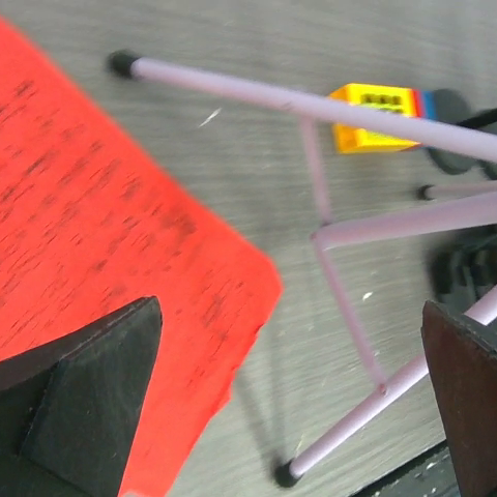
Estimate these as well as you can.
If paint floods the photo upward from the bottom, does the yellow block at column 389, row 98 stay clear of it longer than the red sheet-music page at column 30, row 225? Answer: yes
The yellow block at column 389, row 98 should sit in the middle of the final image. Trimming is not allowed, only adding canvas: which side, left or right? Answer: right
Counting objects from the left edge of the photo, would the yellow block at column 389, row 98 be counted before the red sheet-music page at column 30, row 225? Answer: no
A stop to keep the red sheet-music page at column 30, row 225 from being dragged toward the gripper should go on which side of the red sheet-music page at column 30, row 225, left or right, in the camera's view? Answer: right
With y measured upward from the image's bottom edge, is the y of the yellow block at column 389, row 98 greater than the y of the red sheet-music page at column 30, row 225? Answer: yes
